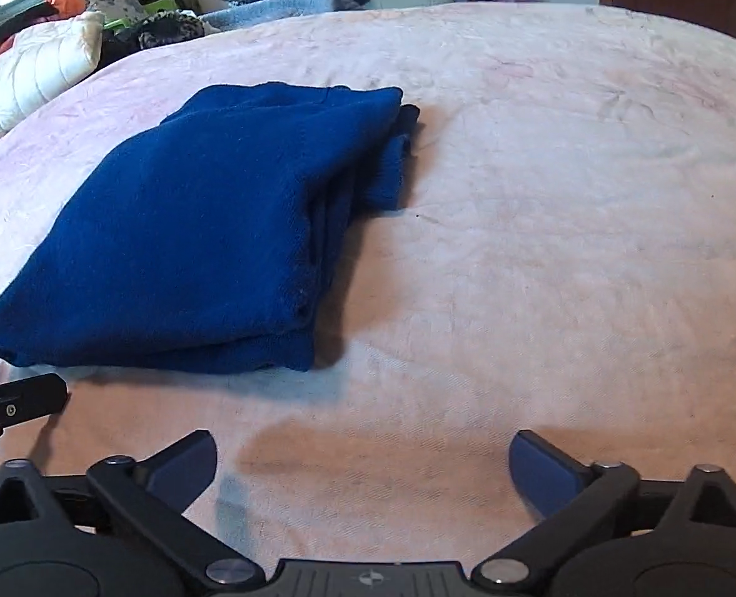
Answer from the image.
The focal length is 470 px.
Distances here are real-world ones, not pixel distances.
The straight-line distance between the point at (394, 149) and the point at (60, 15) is 1132 mm.
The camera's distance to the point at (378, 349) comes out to 180 mm.
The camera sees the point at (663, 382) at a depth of 146 mm.
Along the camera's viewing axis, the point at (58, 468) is 161 mm out.
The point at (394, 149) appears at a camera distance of 254 mm.
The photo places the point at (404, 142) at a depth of 262 mm.
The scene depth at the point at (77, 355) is 186 mm.
